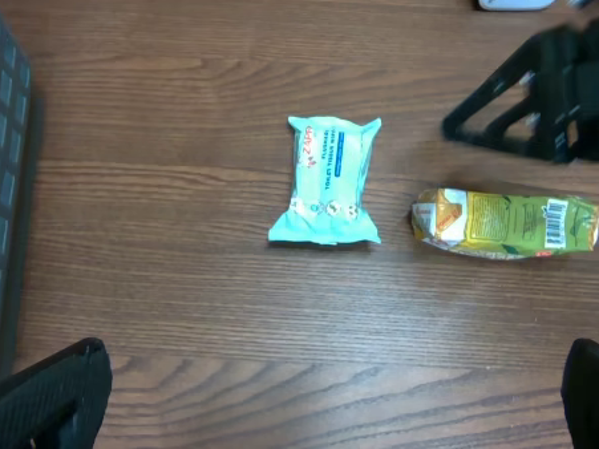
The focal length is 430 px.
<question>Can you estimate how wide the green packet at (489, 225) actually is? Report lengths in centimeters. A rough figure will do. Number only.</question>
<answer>5</answer>
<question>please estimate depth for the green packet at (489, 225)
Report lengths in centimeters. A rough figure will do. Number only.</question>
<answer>31</answer>
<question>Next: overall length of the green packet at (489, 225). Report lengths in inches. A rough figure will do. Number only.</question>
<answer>5</answer>
